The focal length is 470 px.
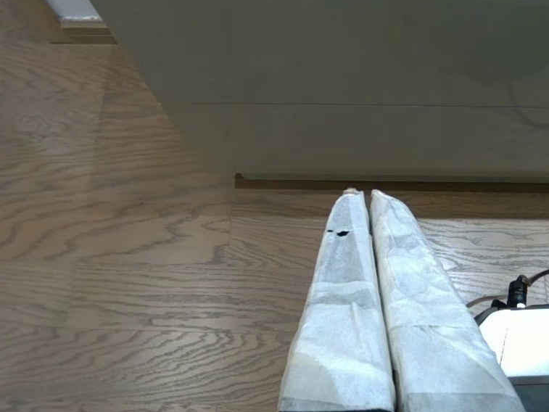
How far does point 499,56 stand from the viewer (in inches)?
21.10

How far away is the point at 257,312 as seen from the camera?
91.2 cm

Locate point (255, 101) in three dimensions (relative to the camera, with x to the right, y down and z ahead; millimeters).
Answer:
(-24, -143, 662)

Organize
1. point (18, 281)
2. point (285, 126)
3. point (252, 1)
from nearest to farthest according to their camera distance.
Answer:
point (252, 1) → point (285, 126) → point (18, 281)

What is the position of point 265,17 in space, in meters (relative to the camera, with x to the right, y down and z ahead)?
(-0.008, -0.198, 0.509)

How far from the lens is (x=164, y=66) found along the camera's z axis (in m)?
0.596

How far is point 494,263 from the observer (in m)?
0.874

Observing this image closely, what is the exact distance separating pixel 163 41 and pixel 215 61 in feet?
0.211

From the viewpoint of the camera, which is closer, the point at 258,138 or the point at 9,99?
the point at 258,138

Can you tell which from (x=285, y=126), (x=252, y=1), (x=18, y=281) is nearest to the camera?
(x=252, y=1)

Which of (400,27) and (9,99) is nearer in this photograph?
(400,27)

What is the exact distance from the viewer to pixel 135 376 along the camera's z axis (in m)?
0.907

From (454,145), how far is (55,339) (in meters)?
0.826

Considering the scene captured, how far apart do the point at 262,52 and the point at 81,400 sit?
0.734 metres

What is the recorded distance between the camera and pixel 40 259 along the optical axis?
100.7 centimetres

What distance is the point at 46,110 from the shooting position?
111.9 cm

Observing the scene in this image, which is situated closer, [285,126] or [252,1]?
[252,1]

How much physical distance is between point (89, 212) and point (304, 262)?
465 mm

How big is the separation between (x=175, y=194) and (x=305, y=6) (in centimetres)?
60.1

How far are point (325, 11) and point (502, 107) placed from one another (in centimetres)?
29.4

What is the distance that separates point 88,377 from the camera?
0.919 metres

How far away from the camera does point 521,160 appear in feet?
2.533

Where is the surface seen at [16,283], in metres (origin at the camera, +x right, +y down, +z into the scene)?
(-0.517, 0.158, 0.999)
